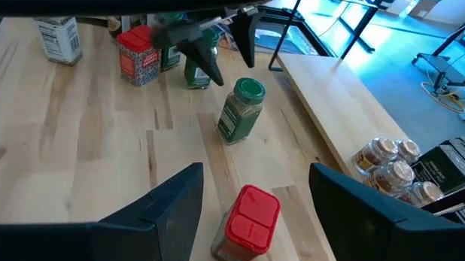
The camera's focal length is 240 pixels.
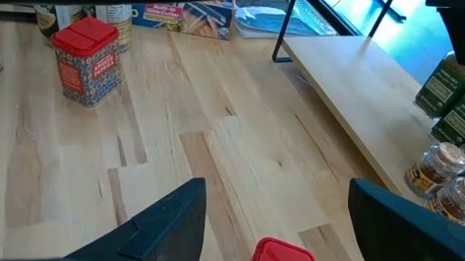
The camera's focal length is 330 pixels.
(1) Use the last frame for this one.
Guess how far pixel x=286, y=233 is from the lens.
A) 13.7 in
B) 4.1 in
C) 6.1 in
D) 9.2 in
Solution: A) 13.7 in
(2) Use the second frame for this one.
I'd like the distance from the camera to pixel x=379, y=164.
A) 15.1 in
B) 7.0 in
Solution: A) 15.1 in
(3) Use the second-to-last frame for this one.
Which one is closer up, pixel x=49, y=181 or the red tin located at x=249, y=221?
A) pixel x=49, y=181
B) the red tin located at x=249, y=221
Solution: B) the red tin located at x=249, y=221
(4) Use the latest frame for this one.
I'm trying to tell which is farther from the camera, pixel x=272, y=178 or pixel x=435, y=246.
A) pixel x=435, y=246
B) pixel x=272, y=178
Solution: B) pixel x=272, y=178
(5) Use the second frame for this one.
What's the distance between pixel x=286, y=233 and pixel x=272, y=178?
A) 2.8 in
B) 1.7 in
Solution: A) 2.8 in
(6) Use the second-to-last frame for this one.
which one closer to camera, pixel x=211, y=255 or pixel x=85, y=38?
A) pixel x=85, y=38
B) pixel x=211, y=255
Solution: B) pixel x=211, y=255
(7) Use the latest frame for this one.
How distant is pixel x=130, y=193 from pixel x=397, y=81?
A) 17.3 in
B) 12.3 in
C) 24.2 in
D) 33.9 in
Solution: A) 17.3 in
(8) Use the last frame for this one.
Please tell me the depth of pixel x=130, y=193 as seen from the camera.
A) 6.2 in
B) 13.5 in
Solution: B) 13.5 in
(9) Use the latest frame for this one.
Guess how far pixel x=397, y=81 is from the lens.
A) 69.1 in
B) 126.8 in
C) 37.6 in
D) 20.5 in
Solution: D) 20.5 in
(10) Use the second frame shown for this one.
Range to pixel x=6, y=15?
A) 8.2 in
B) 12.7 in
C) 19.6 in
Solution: C) 19.6 in
